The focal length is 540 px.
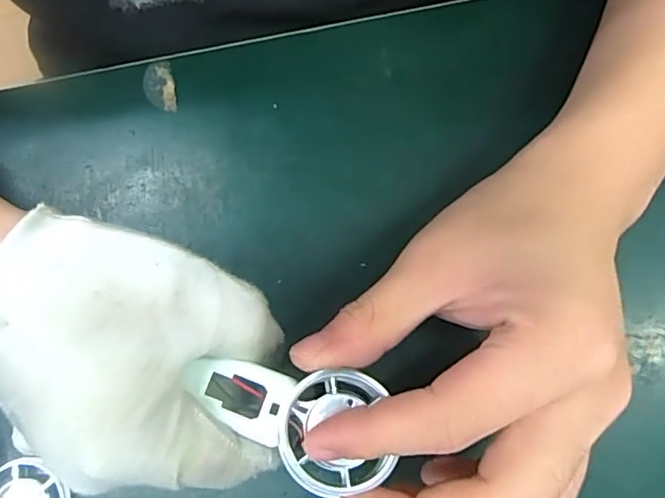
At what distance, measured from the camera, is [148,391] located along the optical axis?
158 mm

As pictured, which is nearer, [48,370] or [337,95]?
[48,370]

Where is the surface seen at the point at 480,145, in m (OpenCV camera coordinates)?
(0.072, -0.051, 0.277)

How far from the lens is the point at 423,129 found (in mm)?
284

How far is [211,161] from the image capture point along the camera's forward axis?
0.275 meters

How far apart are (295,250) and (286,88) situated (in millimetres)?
87

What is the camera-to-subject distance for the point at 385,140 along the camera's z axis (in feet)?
0.927

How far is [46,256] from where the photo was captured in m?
0.163

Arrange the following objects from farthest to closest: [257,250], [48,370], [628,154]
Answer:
[257,250] > [628,154] > [48,370]

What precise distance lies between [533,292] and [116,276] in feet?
0.413

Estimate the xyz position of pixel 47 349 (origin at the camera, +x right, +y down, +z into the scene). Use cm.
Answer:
(-8.5, 3.0, 15.4)

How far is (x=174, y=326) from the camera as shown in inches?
6.44

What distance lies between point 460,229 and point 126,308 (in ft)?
0.373

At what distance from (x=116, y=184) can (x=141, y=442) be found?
0.504ft

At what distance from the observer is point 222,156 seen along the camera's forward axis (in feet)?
0.905

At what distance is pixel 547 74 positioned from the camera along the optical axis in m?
0.289

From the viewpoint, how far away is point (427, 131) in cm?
28.3

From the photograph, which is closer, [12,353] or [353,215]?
[12,353]

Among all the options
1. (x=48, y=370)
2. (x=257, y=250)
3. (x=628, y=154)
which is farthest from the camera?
(x=257, y=250)

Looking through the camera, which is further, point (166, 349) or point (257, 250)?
point (257, 250)

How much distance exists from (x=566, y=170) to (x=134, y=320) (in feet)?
0.524

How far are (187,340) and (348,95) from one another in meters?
0.172

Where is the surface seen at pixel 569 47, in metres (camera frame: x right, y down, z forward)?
(0.121, -0.104, 0.291)
